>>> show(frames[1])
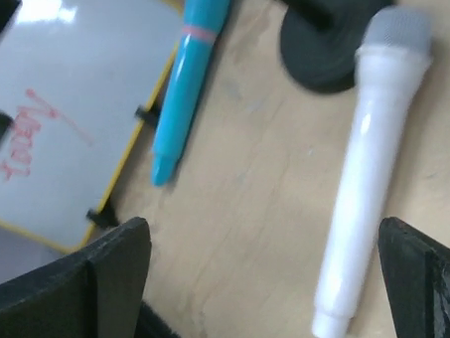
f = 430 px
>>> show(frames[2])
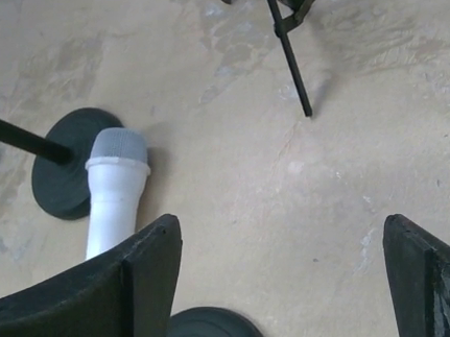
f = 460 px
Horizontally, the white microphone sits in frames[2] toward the left.
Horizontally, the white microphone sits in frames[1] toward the right.
